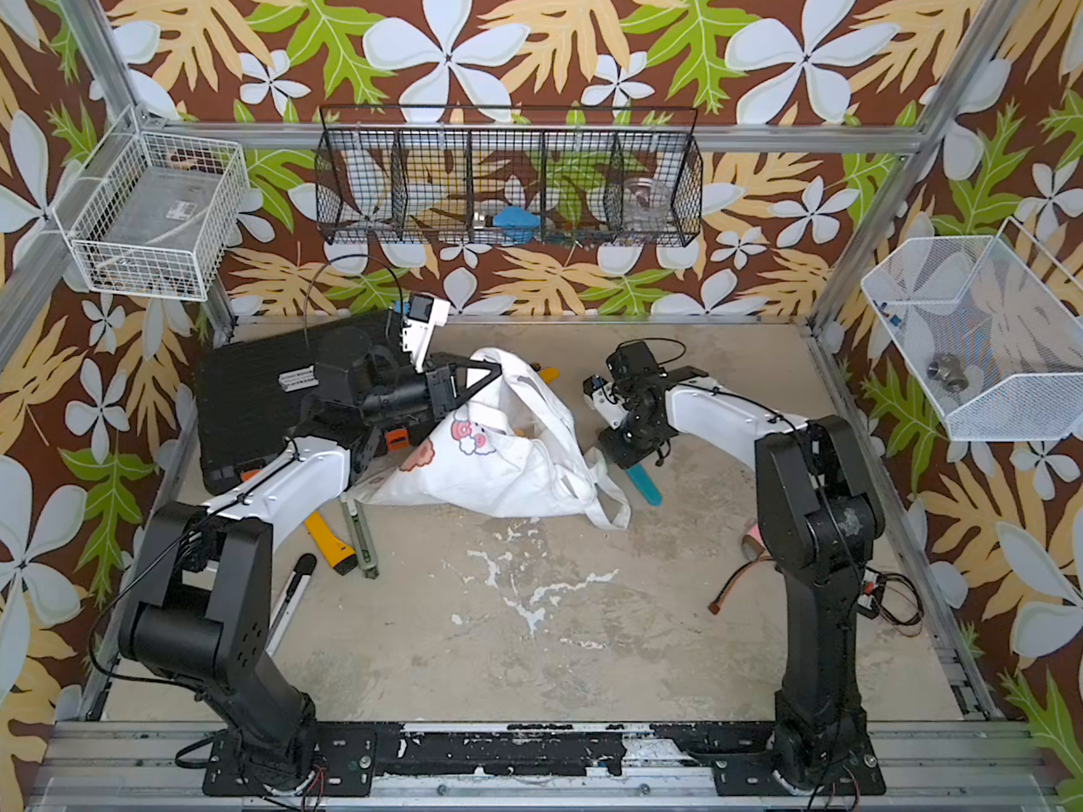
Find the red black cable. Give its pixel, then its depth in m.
(737, 573), 0.910 m
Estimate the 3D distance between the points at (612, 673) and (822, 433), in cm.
44.6
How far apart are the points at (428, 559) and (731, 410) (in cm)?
49.8
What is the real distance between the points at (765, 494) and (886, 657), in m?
0.467
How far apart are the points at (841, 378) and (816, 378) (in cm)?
8.4
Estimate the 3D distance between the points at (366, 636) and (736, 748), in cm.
49.9
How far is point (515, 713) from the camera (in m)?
0.799
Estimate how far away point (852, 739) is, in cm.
67.9
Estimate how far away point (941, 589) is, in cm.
94.5
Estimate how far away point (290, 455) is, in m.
0.623
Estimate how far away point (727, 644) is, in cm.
85.1
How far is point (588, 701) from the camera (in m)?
0.806
